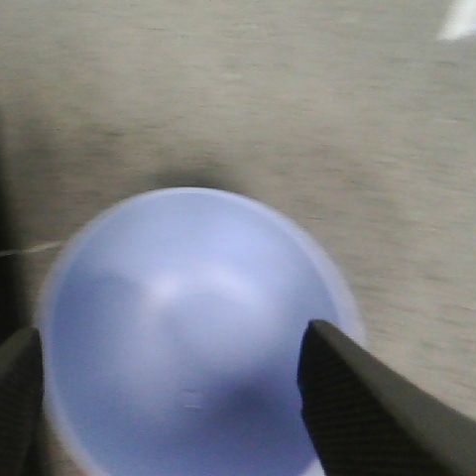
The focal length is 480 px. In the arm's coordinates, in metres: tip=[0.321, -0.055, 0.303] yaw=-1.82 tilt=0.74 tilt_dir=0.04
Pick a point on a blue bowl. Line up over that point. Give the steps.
Blue bowl: pixel (183, 297)
Where the gripper would land: (254, 382)
Offset right in the image ≈ -0.039 m
Offset up in the image ≈ 0.051 m
Image right, in the arm's axes = (cos(yaw), sin(yaw)) = (cos(-1.82), sin(-1.82)) = (-0.247, -0.969)
Image up, in the arm's axes = (-sin(yaw), cos(yaw)) = (0.969, -0.247)
Move = offset right · image right + offset up · image up = -0.039 · (-0.247, -0.969) + 0.051 · (0.969, -0.247) = (0.059, 0.025) m
Goal = tip + move = (0.321, -0.055) + (0.059, 0.025) = (0.380, -0.030) m
Length of the move = √(0.059² + 0.025²) = 0.064 m
Already lined up (within 0.02 m)? 0.064 ≥ 0.02, so no
